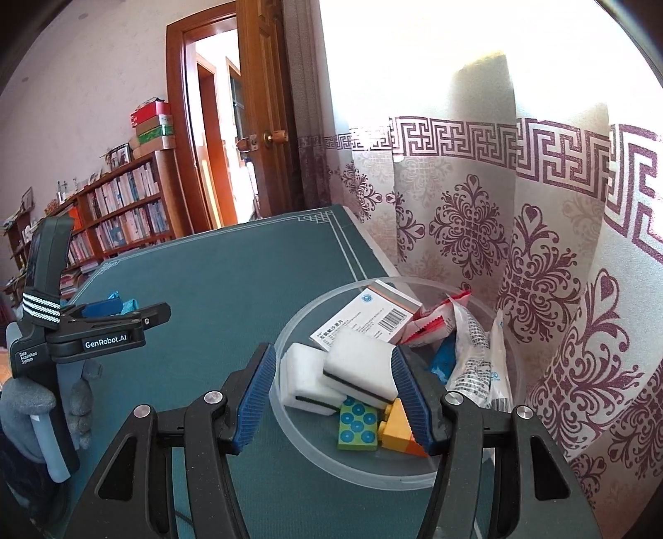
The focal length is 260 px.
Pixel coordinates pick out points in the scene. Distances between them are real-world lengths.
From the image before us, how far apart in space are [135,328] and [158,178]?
4.746ft

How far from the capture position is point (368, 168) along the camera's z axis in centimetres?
46.0

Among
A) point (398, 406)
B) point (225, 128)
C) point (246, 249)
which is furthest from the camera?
point (225, 128)

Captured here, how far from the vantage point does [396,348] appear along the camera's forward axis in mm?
109

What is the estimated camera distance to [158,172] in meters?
1.122

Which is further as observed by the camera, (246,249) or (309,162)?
(309,162)

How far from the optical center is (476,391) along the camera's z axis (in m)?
0.129

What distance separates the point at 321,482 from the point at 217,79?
3147mm

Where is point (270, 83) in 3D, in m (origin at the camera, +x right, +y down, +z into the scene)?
(-0.237, -0.758, 0.746)

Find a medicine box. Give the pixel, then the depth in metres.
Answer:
(365, 317), 0.249 metres

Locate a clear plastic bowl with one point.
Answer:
[356, 468]

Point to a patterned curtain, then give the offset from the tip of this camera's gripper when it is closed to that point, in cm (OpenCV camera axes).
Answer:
[517, 265], offset (16.2, -5.0, 5.2)

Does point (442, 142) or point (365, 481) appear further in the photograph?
point (442, 142)

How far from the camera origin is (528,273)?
174 mm

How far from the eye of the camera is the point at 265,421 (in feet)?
0.639

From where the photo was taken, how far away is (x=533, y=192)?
0.142m

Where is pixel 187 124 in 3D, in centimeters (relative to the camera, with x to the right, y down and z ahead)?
(-90.8, -98.0, 118.7)

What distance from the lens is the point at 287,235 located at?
519 millimetres

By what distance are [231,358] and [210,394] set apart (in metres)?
0.204

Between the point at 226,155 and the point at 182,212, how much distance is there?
1.311 metres
